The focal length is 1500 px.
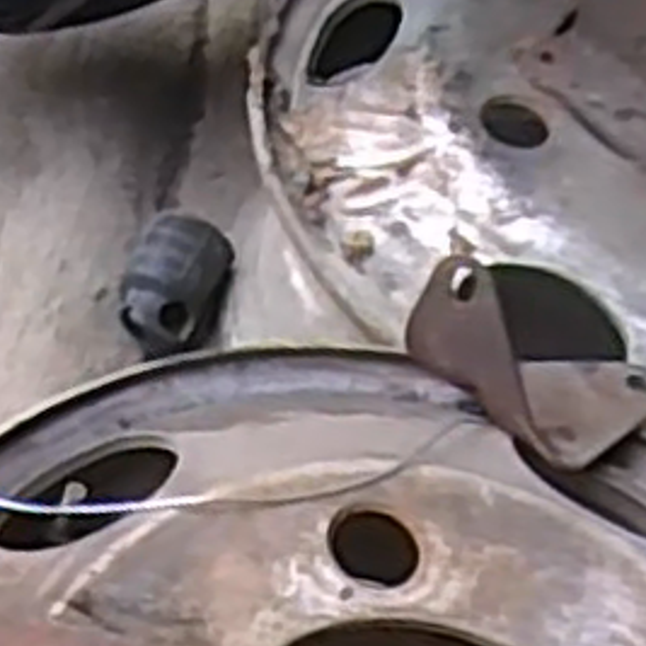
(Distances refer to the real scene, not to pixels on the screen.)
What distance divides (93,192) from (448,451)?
16.45 inches

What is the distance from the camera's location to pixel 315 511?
1.781ft

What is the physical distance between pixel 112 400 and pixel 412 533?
143 millimetres

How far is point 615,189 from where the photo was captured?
70.7cm

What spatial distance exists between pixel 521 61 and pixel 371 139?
0.087m

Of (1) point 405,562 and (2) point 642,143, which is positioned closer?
(1) point 405,562

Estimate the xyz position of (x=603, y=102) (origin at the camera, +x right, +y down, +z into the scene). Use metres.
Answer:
(0.136, -0.107, 0.744)

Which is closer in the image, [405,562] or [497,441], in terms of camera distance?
[405,562]

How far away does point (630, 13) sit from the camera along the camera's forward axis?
74.1 centimetres

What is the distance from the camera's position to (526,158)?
716 millimetres

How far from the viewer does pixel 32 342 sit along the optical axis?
839mm

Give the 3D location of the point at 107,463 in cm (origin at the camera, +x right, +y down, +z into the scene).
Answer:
(-8.5, 5.6, 58.9)

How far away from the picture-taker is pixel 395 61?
75.6cm

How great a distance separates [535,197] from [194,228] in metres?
0.246

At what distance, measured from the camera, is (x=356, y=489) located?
21.76 inches

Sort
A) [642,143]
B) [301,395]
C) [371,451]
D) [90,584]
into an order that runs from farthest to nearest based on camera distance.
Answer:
1. [642,143]
2. [301,395]
3. [371,451]
4. [90,584]

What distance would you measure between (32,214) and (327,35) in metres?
0.221

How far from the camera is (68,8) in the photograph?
893 millimetres

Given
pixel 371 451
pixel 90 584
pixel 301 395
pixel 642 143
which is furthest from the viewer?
pixel 642 143

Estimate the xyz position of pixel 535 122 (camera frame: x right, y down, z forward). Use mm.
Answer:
(103, -97, 736)

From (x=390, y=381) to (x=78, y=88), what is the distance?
0.435 metres

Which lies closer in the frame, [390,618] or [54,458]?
[390,618]

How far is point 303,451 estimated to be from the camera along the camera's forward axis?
1.863 feet
